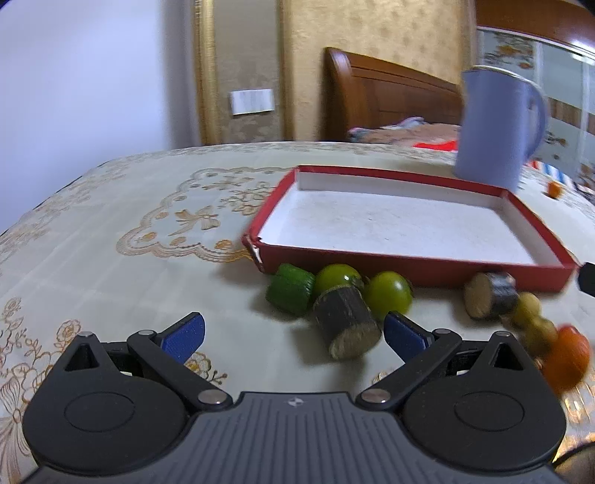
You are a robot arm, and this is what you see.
Operator: What's the actual width across the green chunk seen at <290, 289>? Round it.
Robot: The real width of the green chunk seen at <290, 289> is roughly 3 cm.
Operator: Work out how far the red-edged tray seen at <438, 231> is from the green chunk seen at <290, 289>. Round it.
Robot: The distance from the red-edged tray seen at <438, 231> to the green chunk seen at <290, 289> is 20 cm.
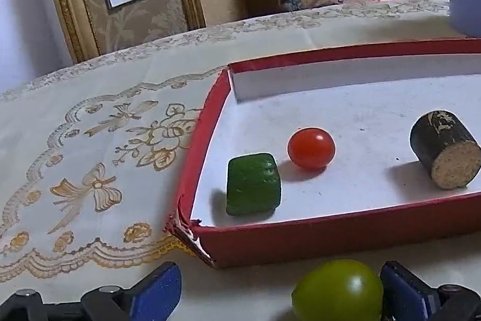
Operator: What's the actual width across the red tomato seen at <311, 148>? Round it.
Robot: The real width of the red tomato seen at <311, 148> is roughly 3 cm.
Operator: Work out how far the red tomato seen at <311, 148> is from the green tomato seen at <337, 300>. Round it.
Robot: The distance from the red tomato seen at <311, 148> to the green tomato seen at <337, 300> is 12 cm.
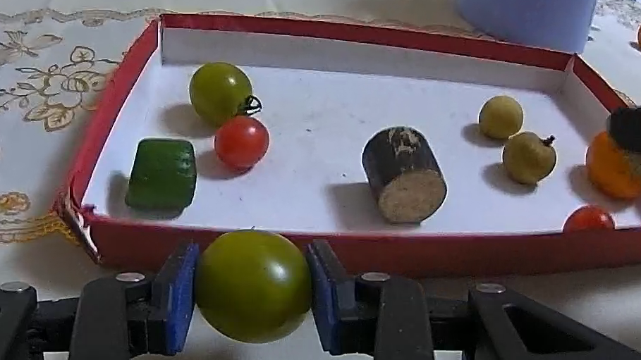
Operator: What's the actual width across the red cherry tomato seen at <242, 138>? Round it.
Robot: The real width of the red cherry tomato seen at <242, 138> is roughly 3 cm.
Operator: Work out how far the red cherry tomato seen at <242, 138> is from the green tomato seen at <250, 281>. Round it.
Robot: The distance from the red cherry tomato seen at <242, 138> to the green tomato seen at <250, 281> is 13 cm.
